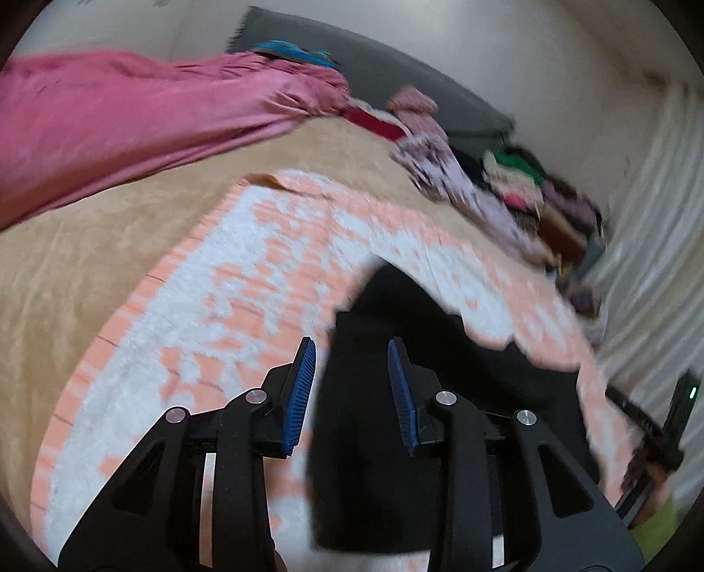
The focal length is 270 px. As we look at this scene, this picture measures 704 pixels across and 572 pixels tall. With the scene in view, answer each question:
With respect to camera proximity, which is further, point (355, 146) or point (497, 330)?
point (355, 146)

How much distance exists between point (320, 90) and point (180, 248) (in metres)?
1.153

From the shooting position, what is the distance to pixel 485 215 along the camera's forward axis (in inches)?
32.18

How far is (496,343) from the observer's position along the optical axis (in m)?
0.360

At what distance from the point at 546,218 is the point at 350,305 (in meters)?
1.766

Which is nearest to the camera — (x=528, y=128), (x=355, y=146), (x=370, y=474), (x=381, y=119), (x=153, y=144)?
(x=370, y=474)

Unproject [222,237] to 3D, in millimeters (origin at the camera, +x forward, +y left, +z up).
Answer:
(276, 144, 53)

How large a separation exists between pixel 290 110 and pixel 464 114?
1.482 metres

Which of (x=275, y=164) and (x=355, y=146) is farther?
(x=355, y=146)

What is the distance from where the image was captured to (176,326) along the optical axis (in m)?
0.184

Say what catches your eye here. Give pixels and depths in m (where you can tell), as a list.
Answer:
- pink quilt (130, 113)
- tan cover (85, 247)
- orange-and-white blanket (245, 282): 0.247 m
- pale curtain (652, 247)

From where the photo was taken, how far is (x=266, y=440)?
61mm

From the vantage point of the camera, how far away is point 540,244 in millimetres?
1464

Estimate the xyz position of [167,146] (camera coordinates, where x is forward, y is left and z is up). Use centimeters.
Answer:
(32.4, 29.8, 22.4)

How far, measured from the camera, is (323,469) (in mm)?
157

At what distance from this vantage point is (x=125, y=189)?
268 mm

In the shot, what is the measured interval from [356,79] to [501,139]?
1.150 meters

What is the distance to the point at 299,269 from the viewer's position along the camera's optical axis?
11.64 inches
